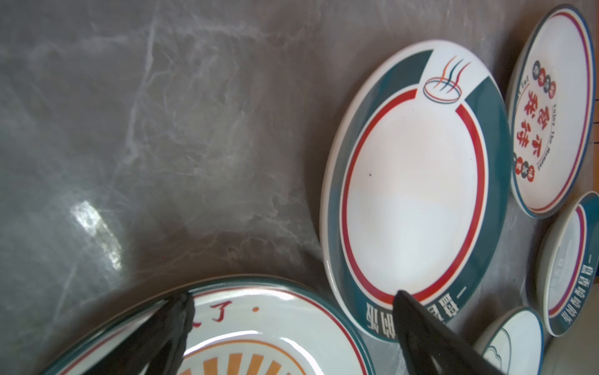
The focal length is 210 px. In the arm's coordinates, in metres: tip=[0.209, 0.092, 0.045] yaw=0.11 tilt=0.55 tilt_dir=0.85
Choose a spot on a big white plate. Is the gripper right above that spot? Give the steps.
Big white plate: pixel (267, 327)
Where the gripper would land: (274, 282)
Offset right in the image ≈ -0.004 m
Offset up in the image ≈ -0.025 m
Image right, in the arm's axes = (cos(yaw), sin(yaw)) = (cos(0.11), sin(0.11)) = (0.994, 0.110)
Image up, in the arm's axes = (-sin(yaw), cos(yaw)) = (-0.110, 0.994)
Move = offset right × image right + offset up × image up = -0.004 × (0.994, 0.110) + (-0.025) × (-0.110, 0.994) = (-0.001, -0.025) m
Target = tip + move = (0.209, 0.092) + (-0.001, -0.025) = (0.208, 0.067) m
Distance to move = √((-0.001)² + (-0.025)²) = 0.025 m
Lined up (within 0.02 m)? 0.025 ≥ 0.02, so no
